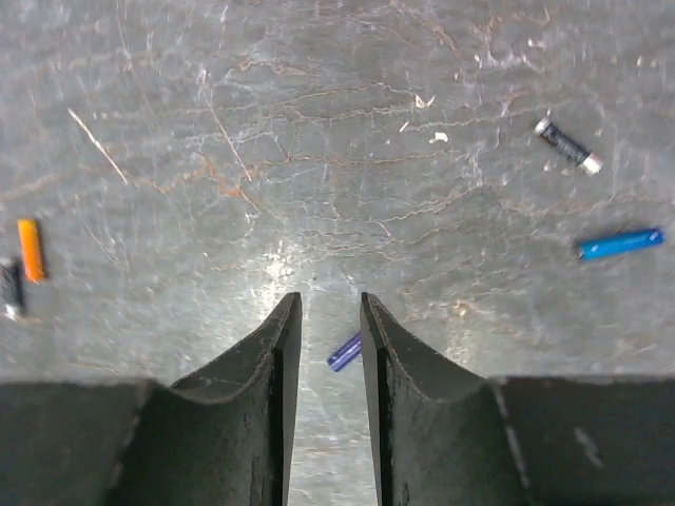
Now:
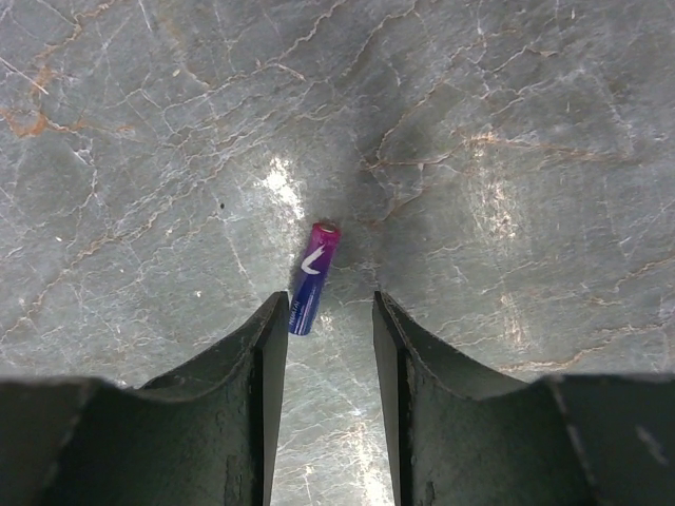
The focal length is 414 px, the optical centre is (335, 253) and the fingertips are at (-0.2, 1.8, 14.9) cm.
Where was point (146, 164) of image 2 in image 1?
[283, 238]
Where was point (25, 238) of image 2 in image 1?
[185, 245]
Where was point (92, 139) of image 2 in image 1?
[260, 212]
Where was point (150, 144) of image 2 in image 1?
[291, 229]
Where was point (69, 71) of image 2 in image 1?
[269, 176]
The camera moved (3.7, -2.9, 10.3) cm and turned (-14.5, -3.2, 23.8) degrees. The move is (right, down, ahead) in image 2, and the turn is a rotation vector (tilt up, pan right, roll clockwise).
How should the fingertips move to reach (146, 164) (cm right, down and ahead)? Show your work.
Same point in image 1: (283, 238)
Lens distortion: small
Corrected for the turn = (283, 238) rotated by (14.5, 3.2, -23.8) degrees = (281, 152)
Disparity in x = 281 − 146 = 135 px
Pixels from centre = 281 − 335 = -54 px
Depth = (focal length × move right − pixels from centre × move ahead) ÷ disparity = (414 × 3.7 − (-54) × 10.3) ÷ 135 = (1531.8 − (-556.2)) ÷ 135 = 2088 ÷ 135 = 15.5 cm
Right of the camera = (x − centre x) × depth ÷ focal length = (146 − 335) × 15.5 ÷ 414 = -7.1 cm
Down from the camera = (y − centre y) × depth ÷ focal length = (164 − 253) × 15.5 ÷ 414 = -3.3 cm
Offset = (right, down, depth) − fingertips = (-7.1, -3.3, 15.5) − (-0.2, 1.8, 14.9) = (-6.9, -5.1, 0.6) cm
Is that point where the fingertips would close? no
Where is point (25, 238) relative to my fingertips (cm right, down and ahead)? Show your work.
Same point in image 1: (185, 245)
Lens distortion: small
Corrected for the turn = (185, 245) rotated by (14.5, 3.2, -23.8) degrees = (196, 199)
Disparity in x = 196 − 25 = 171 px
Pixels from centre = 196 − 335 = -139 px
Depth = (focal length × move right − pixels from centre × move ahead) ÷ disparity = (414 × 3.7 − (-139) × 10.3) ÷ 171 = (1531.8 − (-1431.7)) ÷ 171 = 2963.5 ÷ 171 = 17.3 cm
Right of the camera = (x − centre x) × depth ÷ focal length = (25 − 335) × 17.3 ÷ 414 = -13.0 cm
Down from the camera = (y − centre y) × depth ÷ focal length = (238 − 253) × 17.3 ÷ 414 = -0.6 cm
Offset = (right, down, depth) − fingertips = (-13.0, -0.6, 17.3) − (-0.2, 1.8, 14.9) = (-12.8, -2.4, 2.4) cm
Is that point where the fingertips would close? no
